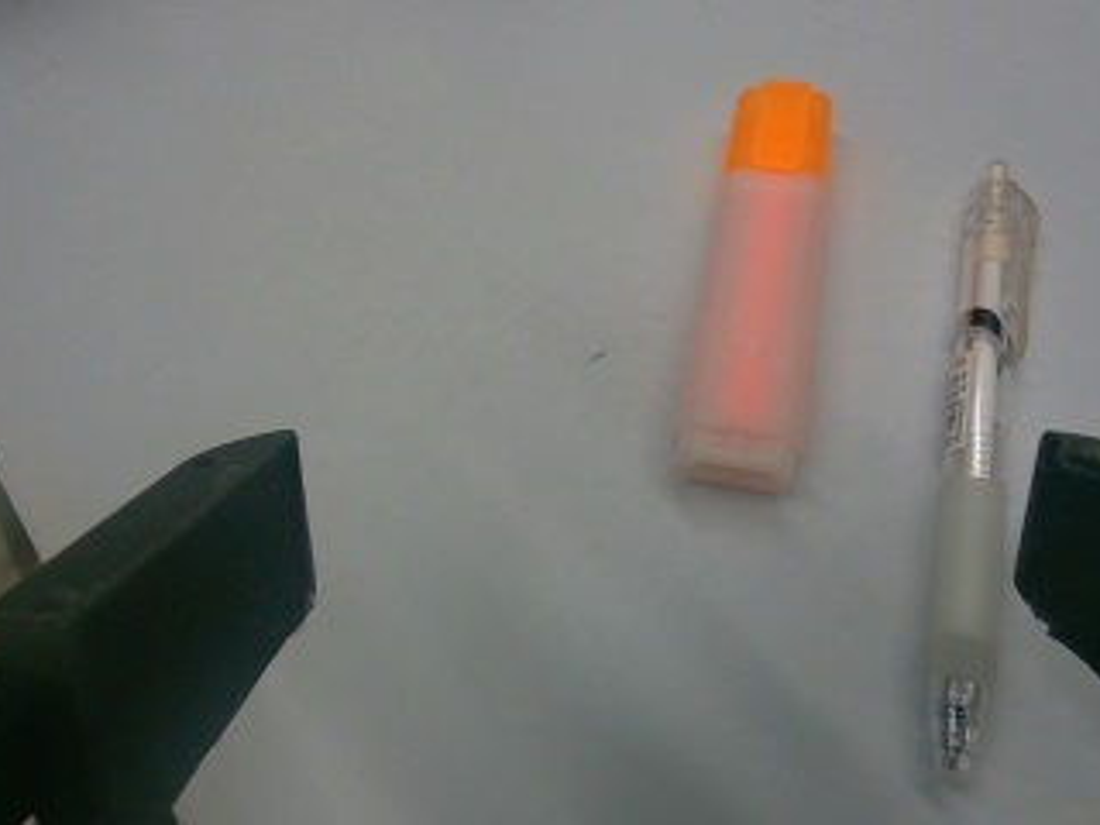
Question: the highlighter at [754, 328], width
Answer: The true width of the highlighter at [754, 328] is 2.6 cm.

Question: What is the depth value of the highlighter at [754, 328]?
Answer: The depth of the highlighter at [754, 328] is 15.6 cm.

